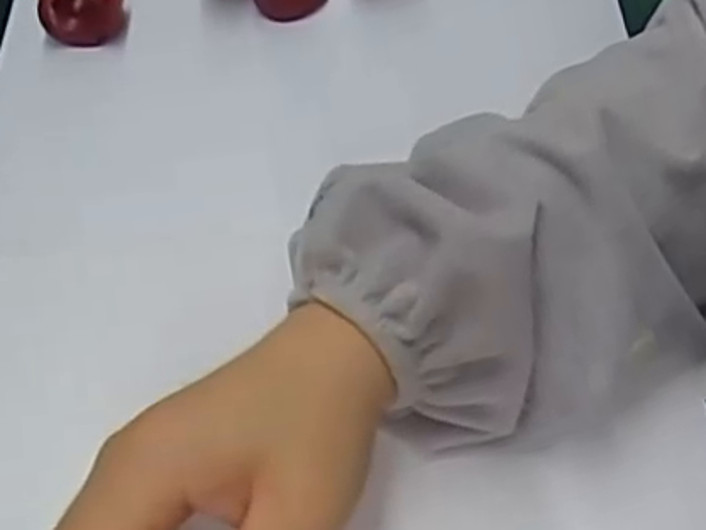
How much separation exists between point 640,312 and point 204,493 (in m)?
0.151

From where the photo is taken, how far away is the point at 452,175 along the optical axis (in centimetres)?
31.9

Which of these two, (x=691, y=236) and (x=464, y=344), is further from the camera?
(x=691, y=236)

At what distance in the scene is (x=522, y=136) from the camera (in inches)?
13.38

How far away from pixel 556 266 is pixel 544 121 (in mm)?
71

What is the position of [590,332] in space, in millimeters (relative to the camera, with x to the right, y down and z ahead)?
(76, 21, 306)

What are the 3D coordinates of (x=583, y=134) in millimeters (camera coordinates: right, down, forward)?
(79, -45, 324)

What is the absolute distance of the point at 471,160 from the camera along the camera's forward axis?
1.068ft

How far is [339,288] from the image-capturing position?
0.998ft

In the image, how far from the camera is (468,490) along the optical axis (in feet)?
1.102

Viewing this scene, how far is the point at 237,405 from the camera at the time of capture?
273mm

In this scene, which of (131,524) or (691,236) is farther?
(691,236)

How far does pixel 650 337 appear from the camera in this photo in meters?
0.316

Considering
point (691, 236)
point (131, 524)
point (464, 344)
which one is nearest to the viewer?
point (131, 524)

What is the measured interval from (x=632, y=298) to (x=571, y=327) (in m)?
0.026

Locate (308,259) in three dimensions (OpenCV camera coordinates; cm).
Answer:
(-1.4, -0.2, 31.1)

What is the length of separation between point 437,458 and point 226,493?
0.311 feet

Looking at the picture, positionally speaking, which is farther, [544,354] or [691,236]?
[691,236]

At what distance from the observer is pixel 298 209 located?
1.248 m

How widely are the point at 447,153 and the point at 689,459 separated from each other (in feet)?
0.446

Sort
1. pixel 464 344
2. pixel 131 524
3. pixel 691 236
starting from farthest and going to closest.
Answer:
pixel 691 236
pixel 464 344
pixel 131 524

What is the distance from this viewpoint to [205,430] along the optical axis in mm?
264

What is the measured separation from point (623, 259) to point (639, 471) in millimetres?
77
